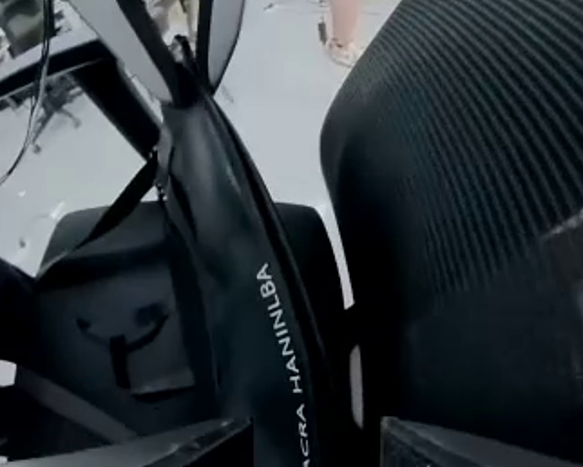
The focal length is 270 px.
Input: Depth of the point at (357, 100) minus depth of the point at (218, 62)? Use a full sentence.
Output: The range offset of the point at (357, 100) beyond the point at (218, 62) is 4.2 cm.
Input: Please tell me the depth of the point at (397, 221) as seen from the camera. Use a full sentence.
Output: The point at (397, 221) sits 15.1 cm from the camera.
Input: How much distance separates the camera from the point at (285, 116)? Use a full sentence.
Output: Measured from the camera, the point at (285, 116) is 135.1 cm away.
